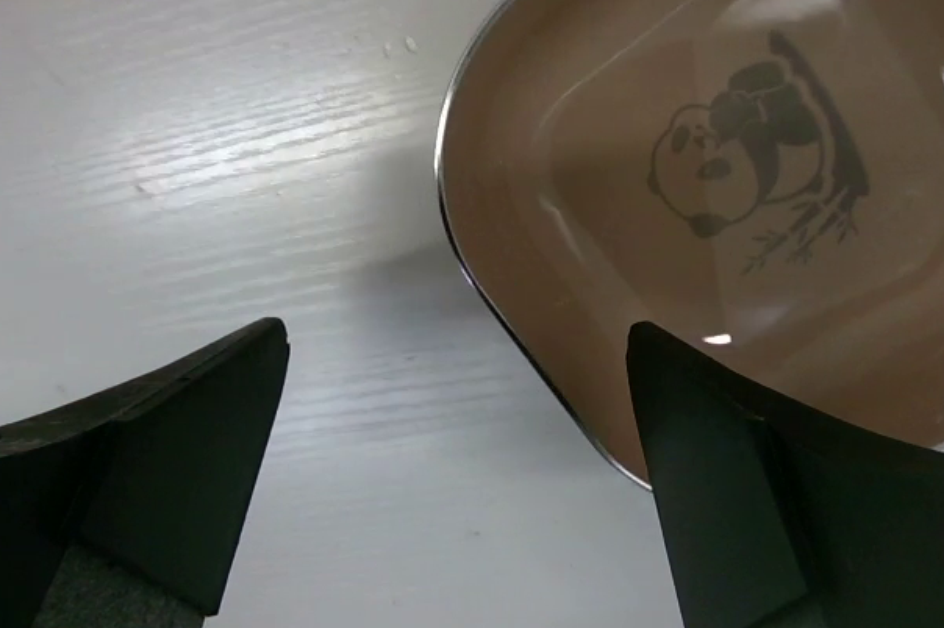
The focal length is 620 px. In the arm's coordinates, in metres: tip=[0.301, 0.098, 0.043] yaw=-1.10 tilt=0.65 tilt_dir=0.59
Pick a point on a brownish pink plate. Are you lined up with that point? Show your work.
Brownish pink plate: pixel (702, 128)
Spot straight below the gripper: (467, 300)
Error right in the picture ≈ 0.063 m
Error up in the picture ≈ 0.049 m
Picture right, in the arm's axes = (cos(yaw), sin(yaw)) = (cos(-1.10), sin(-1.10)) = (0.454, -0.891)
Picture up, in the arm's axes = (-sin(yaw), cos(yaw)) = (0.891, 0.454)
Move = error right * picture right + error up * picture up = 0.063 * (0.454, -0.891) + 0.049 * (0.891, 0.454) = (0.072, -0.034) m
New position = tip + move = (0.301, 0.098) + (0.072, -0.034) = (0.373, 0.064) m
Length of the move = sqrt(0.072^2 + (-0.034)^2) = 0.080 m
Lined up (within 0.02 m)? 0.080 >= 0.02, so no
